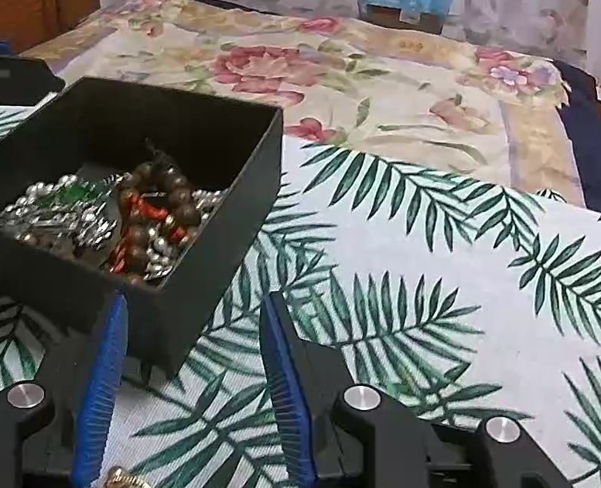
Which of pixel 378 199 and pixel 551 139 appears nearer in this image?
pixel 378 199

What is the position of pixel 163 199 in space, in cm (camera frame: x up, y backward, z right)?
(2.2, -23.4, -6.9)

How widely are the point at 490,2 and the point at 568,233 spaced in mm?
1829

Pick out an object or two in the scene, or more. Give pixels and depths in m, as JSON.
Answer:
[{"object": "leaf-print cloth", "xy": [428, 325], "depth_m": 0.217}, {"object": "box", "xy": [196, 287], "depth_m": 0.180}]

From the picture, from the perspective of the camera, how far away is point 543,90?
3.603ft

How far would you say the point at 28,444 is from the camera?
64 millimetres

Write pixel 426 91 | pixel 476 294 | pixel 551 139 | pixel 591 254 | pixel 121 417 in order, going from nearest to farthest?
pixel 121 417
pixel 476 294
pixel 591 254
pixel 551 139
pixel 426 91

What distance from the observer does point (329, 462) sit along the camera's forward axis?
2.90 inches

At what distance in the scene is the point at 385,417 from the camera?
8.1 centimetres

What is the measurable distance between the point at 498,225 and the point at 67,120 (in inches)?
10.35

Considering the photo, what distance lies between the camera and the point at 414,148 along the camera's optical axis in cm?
84.9

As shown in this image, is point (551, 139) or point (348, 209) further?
point (551, 139)

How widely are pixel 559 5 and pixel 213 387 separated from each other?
2062mm

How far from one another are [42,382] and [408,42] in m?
1.32

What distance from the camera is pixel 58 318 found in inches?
7.63

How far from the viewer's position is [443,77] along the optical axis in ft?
3.59

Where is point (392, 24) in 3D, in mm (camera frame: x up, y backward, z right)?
(800, -1638, 377)

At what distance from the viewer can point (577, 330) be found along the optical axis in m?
0.22
